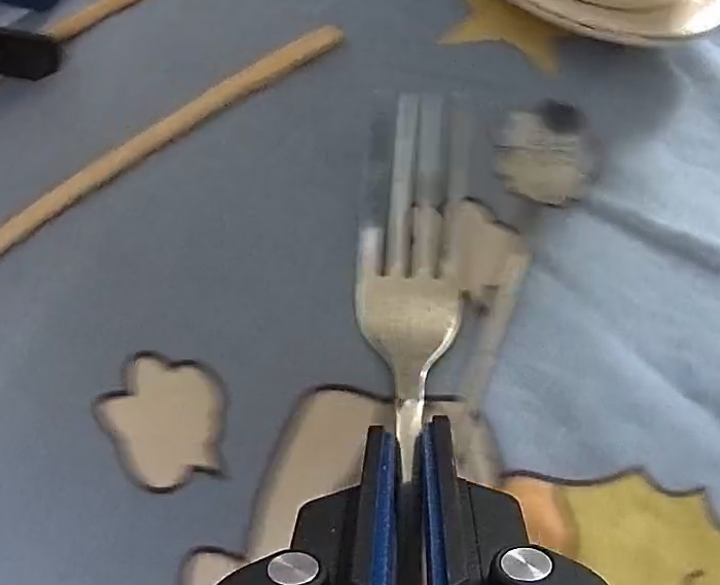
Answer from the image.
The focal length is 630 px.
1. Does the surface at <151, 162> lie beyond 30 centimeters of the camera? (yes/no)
No.
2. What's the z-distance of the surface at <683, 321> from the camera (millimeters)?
I'd say 144 millimeters.
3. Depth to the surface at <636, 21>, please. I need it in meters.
That's 0.158 meters.
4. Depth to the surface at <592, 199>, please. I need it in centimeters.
Its depth is about 15.8 centimeters.
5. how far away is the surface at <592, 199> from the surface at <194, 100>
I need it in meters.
Estimated: 0.112 meters.
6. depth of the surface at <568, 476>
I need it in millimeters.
130 millimeters.
